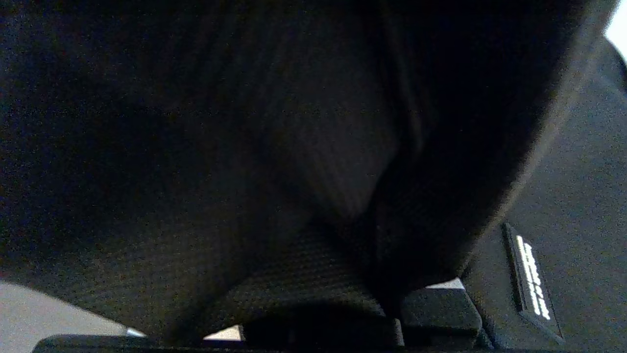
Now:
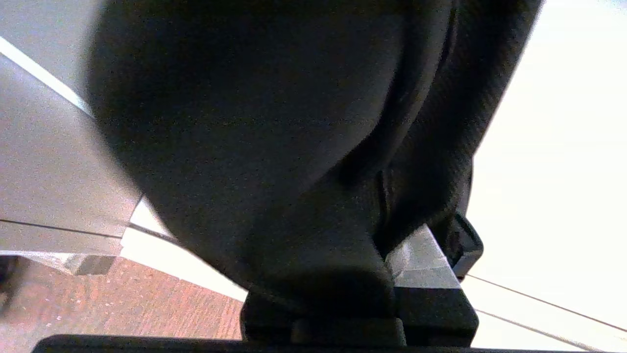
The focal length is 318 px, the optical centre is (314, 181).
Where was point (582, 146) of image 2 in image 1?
out of view
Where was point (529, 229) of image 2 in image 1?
out of view
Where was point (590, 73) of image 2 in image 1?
out of view
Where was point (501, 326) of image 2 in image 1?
out of view
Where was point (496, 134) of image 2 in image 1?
out of view
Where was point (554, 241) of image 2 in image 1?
out of view
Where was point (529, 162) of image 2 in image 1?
out of view
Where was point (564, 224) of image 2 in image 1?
out of view
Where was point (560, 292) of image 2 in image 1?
out of view
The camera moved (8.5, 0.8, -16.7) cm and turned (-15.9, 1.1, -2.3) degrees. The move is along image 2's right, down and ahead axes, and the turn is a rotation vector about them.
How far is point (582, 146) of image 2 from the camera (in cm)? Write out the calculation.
Match in image 1: out of view, so can't triangulate
Estimated depth ≈ 39.4 cm
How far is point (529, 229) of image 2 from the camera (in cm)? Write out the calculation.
Match in image 1: out of view, so can't triangulate
Estimated depth ≈ 36.6 cm
